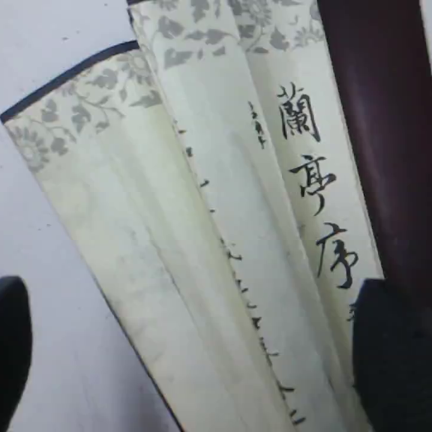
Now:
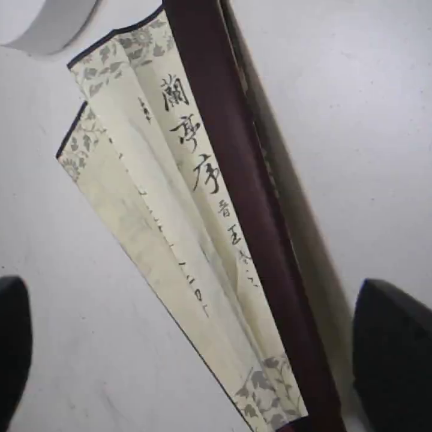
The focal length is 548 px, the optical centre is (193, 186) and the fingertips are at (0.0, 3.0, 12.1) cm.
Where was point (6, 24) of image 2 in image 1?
out of view
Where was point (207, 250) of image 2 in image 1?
[336, 381]
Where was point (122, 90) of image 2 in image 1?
[224, 79]
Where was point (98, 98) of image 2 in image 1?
[177, 75]
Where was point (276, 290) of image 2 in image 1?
out of view
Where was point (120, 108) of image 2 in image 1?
[219, 107]
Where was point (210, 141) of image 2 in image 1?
[369, 216]
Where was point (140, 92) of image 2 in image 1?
[253, 95]
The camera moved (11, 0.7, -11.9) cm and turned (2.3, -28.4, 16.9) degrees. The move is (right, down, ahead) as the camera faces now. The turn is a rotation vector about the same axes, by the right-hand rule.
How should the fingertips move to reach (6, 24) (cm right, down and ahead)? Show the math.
Match in image 1: out of view, so can't triangulate
Depth ≈ 32.1 cm
Right of the camera = (x − centre x) × depth / focal length = (6 − 193) × 32.1 / 548 = -11.0 cm
Down from the camera = (y − centre y) × depth / focal length = (24 − 186) × 32.1 / 548 = -9.5 cm
Offset = (right, down, depth) − fingertips = (-11.0, -9.5, 32.1) − (0.0, 3.0, 12.1) = (-11.0, -12.5, 20.0) cm
Would the fingertips close on that exact spot? no
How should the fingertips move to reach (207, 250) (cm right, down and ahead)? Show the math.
Match in image 1: (336, 381)
Lens distortion: small
Without the rotation = (336, 381) rotated by (-2.3, 28.4, -16.9) degrees = (793, 363)
Disparity in x = 793 − 207 = 586 px
Pixels from centre = 793 − 193 = 600 px
Depth = (focal length × move right − pixels from centre × move ahead) / disparity = (548 × 11 − 600 × (-11.9)) / 586 = (6028 − (-7140)) / 586 = 13168 / 586 = 22.5 cm
Right of the camera = (x − centre x) × depth / focal length = (207 − 193) × 22.5 / 548 = 0.6 cm
Down from the camera = (y − centre y) × depth / focal length = (250 − 186) × 22.5 / 548 = 2.6 cm
Offset = (right, down, depth) − fingertips = (0.6, 2.6, 22.5) − (0.0, 3.0, 12.1) = (0.6, -0.4, 10.4) cm
Would the fingertips close on that exact spot? no
